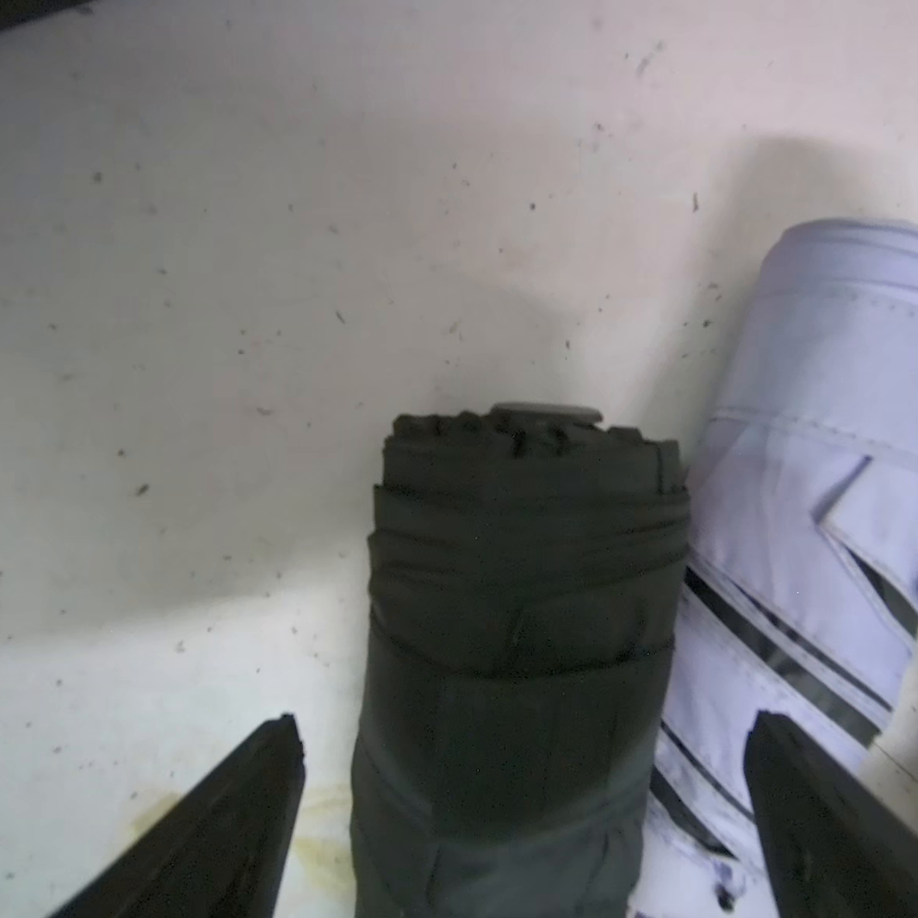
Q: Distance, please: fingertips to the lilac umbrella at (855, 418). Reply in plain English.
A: The gap from the gripper tips to the lilac umbrella at (855, 418) is around 9.1 centimetres.
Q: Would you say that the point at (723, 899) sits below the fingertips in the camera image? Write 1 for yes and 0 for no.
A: 1.
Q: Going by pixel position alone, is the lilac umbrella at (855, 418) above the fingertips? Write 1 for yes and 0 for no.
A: 1.
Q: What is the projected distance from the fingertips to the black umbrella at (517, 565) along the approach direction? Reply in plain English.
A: Along the gripper's pointing direction, the black umbrella at (517, 565) lies ahead of the fingertips by 0.7 centimetres.
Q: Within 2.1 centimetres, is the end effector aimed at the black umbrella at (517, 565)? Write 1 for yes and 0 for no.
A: 0
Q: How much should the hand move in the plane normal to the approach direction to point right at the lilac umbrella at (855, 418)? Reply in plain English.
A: The sideways and vertical offset from the gripper's axis to the lilac umbrella at (855, 418) is 6.9 centimetres to the right and 4.5 centimetres up.
